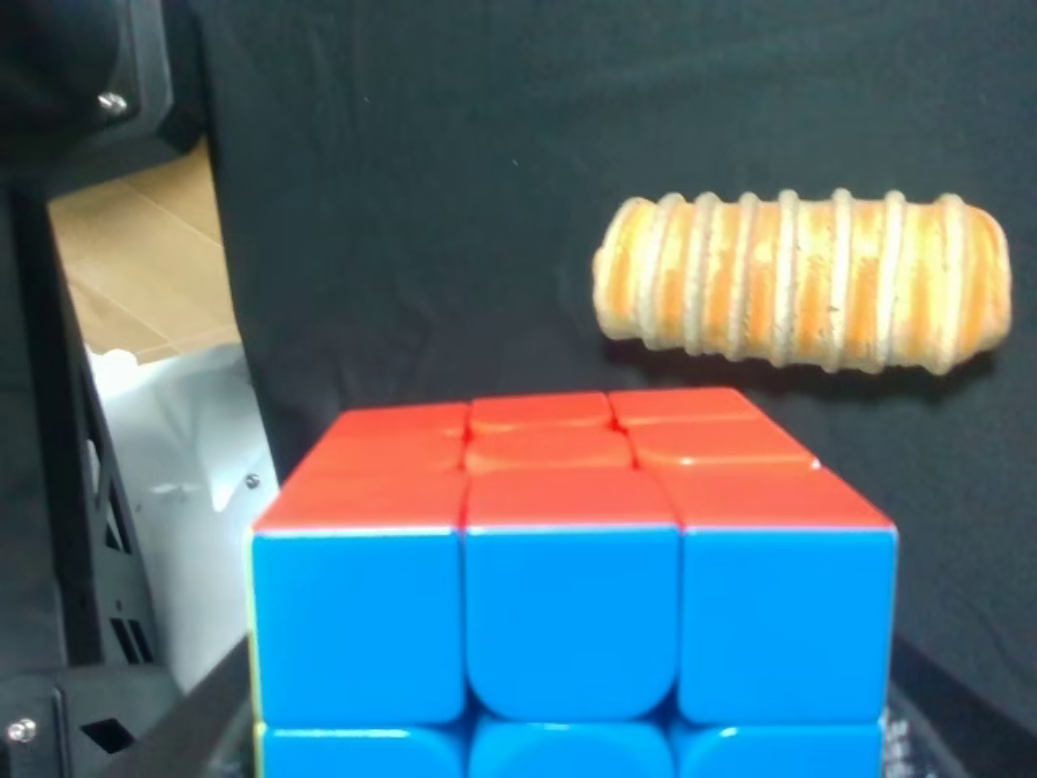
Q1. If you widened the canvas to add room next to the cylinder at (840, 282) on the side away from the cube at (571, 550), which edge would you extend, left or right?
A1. Right

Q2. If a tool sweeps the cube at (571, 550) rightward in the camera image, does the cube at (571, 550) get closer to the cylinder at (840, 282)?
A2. Yes

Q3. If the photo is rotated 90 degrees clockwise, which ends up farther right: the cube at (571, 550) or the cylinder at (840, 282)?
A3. The cylinder

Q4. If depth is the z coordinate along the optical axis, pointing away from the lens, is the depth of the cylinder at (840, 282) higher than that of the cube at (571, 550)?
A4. Yes

